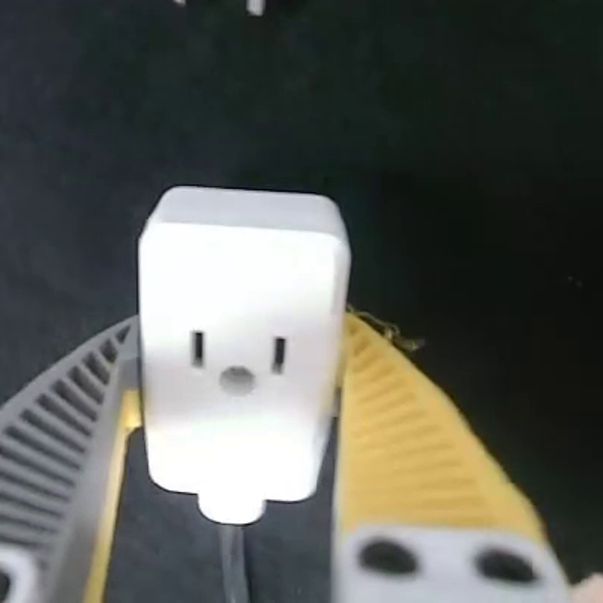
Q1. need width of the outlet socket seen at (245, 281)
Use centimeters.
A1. 3.2 cm.

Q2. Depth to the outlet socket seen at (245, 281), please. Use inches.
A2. 4.1 in.

